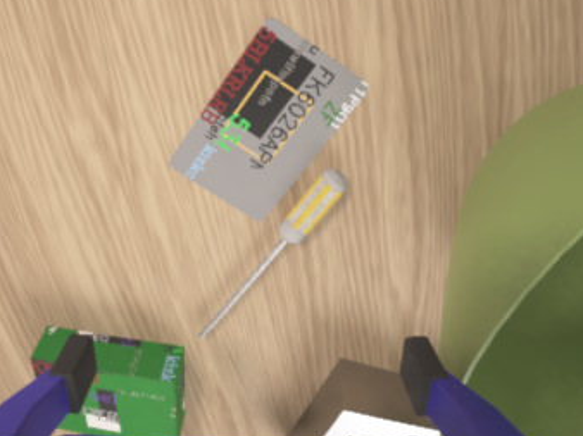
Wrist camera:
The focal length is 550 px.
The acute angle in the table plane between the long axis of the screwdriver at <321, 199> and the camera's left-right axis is 54°.
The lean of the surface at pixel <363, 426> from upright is 90°.
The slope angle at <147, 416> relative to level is 0°.
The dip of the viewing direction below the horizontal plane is 60°.
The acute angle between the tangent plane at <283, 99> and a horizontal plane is 0°.
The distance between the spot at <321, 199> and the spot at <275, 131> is 4 cm.
